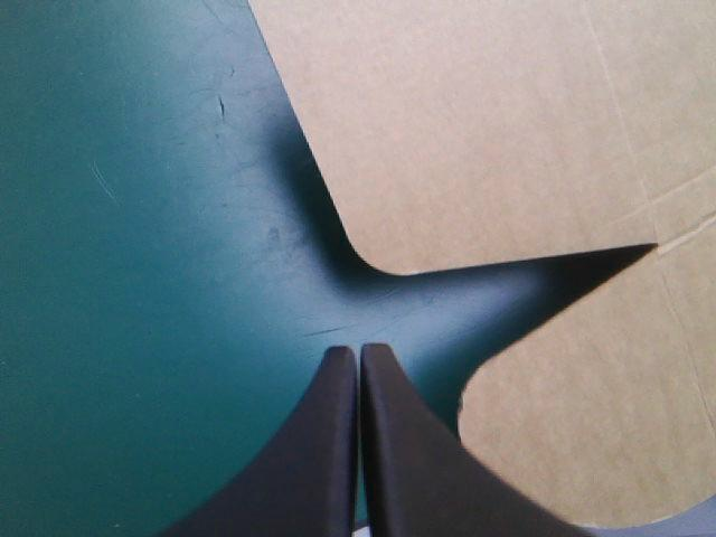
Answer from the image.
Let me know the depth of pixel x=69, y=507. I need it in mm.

It's roughly 191 millimeters from the lens.

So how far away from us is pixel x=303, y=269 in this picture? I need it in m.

About 0.216 meters from the camera.

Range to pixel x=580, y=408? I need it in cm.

Estimated at 19.4 centimeters.

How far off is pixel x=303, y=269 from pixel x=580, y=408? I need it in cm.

I get 11.1 centimeters.

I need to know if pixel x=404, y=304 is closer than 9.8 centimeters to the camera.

no

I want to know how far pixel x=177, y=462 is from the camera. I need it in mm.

I'd say 198 millimeters.

